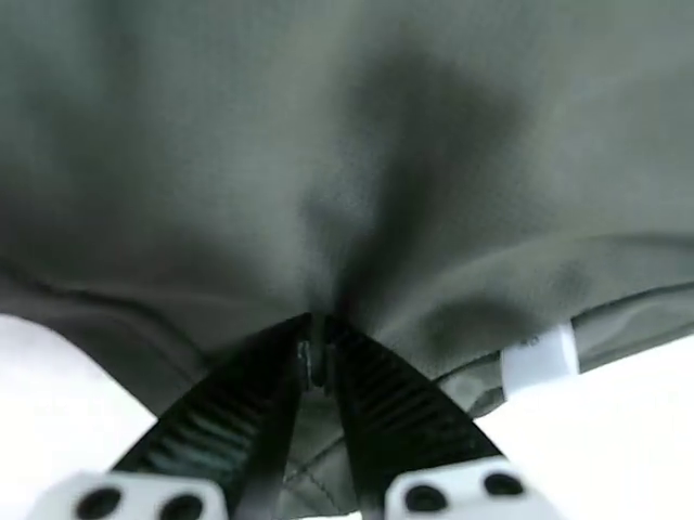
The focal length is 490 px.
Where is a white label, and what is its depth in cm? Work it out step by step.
Pixel: (545, 358)
Edge pixels: (501, 372), (574, 348)
Span in pixels = √((574 − 501)² + (372 − 348)²) = 77 px
Actual span ≈ 1.9 cm
Distance = focal length × actual span ÷ span in pixels = 490 × 1.9 ÷ 77 = 12.1 cm
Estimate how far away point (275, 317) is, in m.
0.125
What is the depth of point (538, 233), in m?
0.114
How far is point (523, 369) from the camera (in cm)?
12.8
